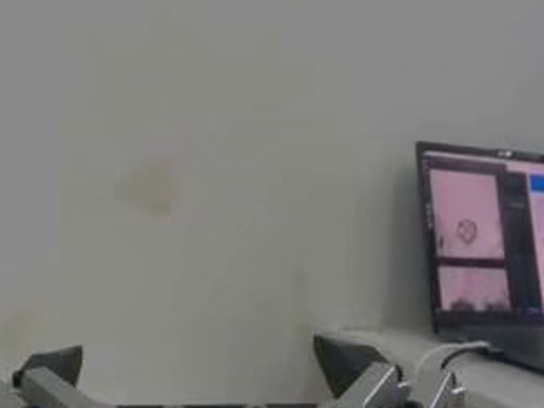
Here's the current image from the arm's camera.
[request] Roughly how far is the point at x=364, y=341 from the point at x=376, y=66 in the actual scene?
[reply] 37.7 cm
[request] I'm checking: the point at x=152, y=318 further than 140 cm from the camera?
[reply] no
[request] Tell me if the point at x=376, y=66 is nearer to the camera than 200 cm.
[reply] yes
